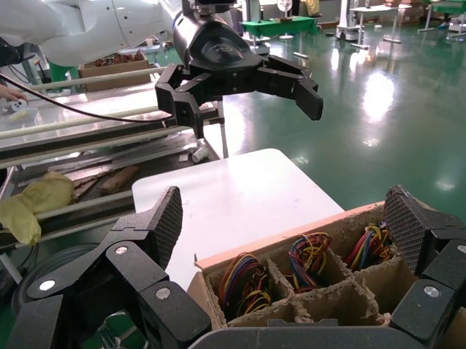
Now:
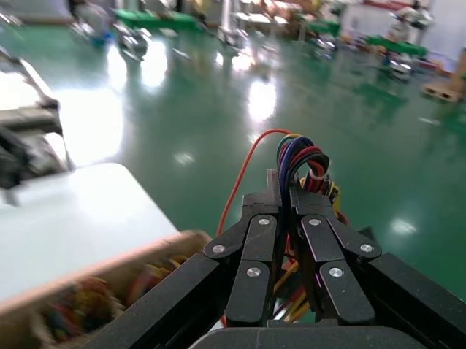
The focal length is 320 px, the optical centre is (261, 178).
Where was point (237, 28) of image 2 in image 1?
[356, 24]
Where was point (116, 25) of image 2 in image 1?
[242, 35]
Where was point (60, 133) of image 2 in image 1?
[222, 124]
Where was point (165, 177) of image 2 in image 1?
hidden
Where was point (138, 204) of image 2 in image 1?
[300, 184]
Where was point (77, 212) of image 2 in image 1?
[246, 190]
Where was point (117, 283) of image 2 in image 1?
[332, 243]
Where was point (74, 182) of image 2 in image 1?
[238, 164]
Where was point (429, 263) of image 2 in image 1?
out of view
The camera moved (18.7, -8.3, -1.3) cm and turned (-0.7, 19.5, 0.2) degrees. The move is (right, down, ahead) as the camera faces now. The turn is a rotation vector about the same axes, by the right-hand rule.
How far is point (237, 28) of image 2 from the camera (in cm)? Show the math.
Match in image 1: (356, 24)
Lens distortion: small
Without the rotation = (356, 24) rotated by (0.7, -19.5, -0.2) degrees = (244, 25)
Parallax in x = 244 − 237 = 7 px, too small to triangulate
Depth by eye ≈ 730.8 cm
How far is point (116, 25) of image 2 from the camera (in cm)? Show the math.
Match in image 1: (242, 35)
Lens distortion: small
Without the rotation = (242, 35) rotated by (0.7, -19.5, -0.2) degrees = (125, 18)
Parallax in x = 125 − 116 = 9 px, too small to triangulate
Depth by eye ≈ 560.6 cm
